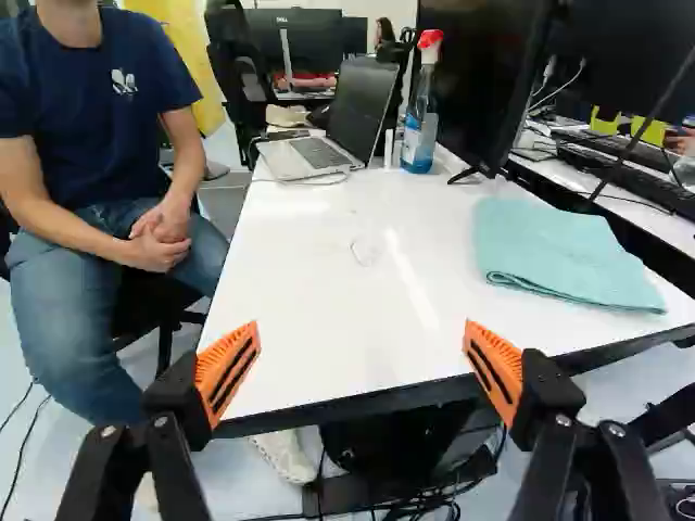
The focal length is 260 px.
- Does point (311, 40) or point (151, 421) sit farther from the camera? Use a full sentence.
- Between point (311, 40) and point (151, 421), the more distant from the lens is point (311, 40).
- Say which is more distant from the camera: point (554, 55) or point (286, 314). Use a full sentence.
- For point (554, 55) versus point (286, 314), the deeper object is point (554, 55).
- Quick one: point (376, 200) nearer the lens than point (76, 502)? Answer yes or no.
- No
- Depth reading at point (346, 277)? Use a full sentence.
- The image puts point (346, 277) at a depth of 0.345 metres.
